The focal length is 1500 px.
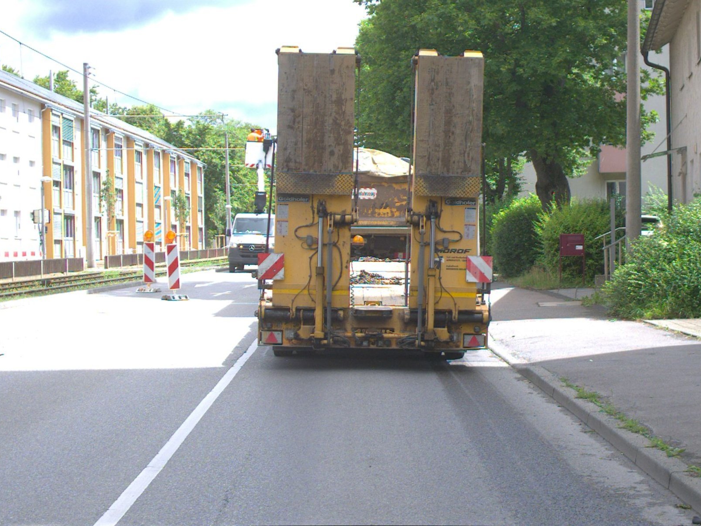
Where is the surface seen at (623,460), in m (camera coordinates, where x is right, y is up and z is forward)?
(1.87, -1.34, 10.28)

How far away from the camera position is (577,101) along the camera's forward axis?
39715 millimetres

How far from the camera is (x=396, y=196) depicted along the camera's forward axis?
27.0 m

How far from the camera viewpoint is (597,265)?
114ft

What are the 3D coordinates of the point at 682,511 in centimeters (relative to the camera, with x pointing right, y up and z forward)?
(186, -138, 839)

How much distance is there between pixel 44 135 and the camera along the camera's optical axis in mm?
77099

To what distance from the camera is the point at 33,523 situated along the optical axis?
8006mm

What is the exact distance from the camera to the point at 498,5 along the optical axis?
3668 centimetres

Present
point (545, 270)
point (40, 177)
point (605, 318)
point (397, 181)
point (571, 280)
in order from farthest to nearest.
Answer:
point (40, 177) > point (545, 270) > point (571, 280) > point (397, 181) > point (605, 318)

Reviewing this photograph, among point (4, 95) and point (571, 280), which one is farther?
point (4, 95)

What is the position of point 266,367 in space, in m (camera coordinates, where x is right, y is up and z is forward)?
(-0.95, -1.18, 17.08)

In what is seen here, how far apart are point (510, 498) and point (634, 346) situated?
9817mm

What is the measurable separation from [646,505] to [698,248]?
14574 millimetres

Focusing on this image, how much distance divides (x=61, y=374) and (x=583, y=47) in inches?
890

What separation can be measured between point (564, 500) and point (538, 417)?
3.96 meters

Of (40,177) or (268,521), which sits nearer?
(268,521)

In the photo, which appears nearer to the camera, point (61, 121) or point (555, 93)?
point (555, 93)

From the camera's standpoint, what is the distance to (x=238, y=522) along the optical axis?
809 centimetres

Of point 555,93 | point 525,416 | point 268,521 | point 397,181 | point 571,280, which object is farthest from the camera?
point 555,93

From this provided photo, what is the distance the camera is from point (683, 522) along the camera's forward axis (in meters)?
7.99

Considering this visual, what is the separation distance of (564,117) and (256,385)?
1007 inches

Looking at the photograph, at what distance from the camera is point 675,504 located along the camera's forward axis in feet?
28.1

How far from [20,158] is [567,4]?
42.6 metres
